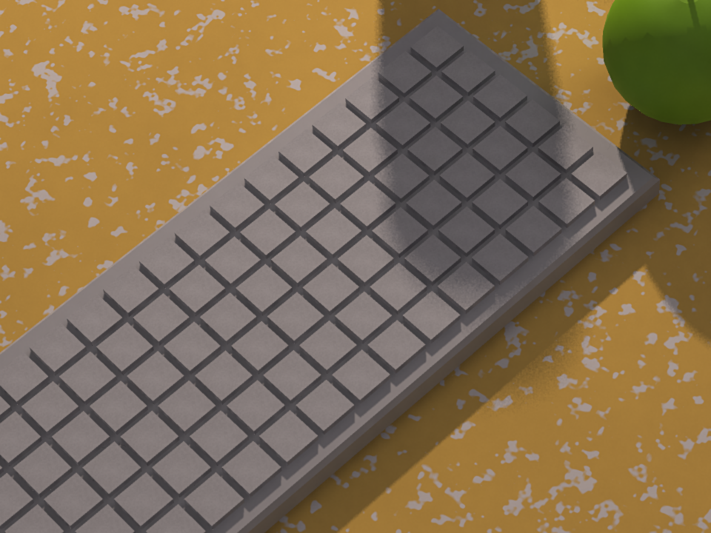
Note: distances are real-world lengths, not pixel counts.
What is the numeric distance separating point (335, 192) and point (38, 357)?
5.44 inches

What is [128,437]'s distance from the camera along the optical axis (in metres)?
0.863

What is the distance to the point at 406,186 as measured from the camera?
917 mm

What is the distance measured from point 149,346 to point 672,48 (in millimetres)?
240

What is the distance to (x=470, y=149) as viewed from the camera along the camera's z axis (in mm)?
929

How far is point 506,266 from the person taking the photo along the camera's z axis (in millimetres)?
893

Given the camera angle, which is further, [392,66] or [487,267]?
[392,66]

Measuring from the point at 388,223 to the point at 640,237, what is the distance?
0.103 m

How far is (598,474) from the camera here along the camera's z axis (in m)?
0.858

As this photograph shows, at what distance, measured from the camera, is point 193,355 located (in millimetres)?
881

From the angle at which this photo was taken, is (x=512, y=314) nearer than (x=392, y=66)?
Yes

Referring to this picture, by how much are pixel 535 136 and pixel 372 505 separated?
0.174 metres

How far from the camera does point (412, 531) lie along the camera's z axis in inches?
33.51

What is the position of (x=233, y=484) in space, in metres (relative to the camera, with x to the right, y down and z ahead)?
(-0.046, 0.083, 0.852)

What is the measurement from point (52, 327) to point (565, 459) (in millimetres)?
211

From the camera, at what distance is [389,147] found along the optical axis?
928mm

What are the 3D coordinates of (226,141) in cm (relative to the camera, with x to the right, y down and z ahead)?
(-5.5, -5.4, 95.8)

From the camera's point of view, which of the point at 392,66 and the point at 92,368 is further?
the point at 392,66

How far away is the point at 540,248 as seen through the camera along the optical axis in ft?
2.944

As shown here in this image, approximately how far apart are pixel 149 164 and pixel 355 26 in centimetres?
11.2

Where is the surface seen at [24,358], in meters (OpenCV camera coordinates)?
(-0.131, 0.036, 0.886)
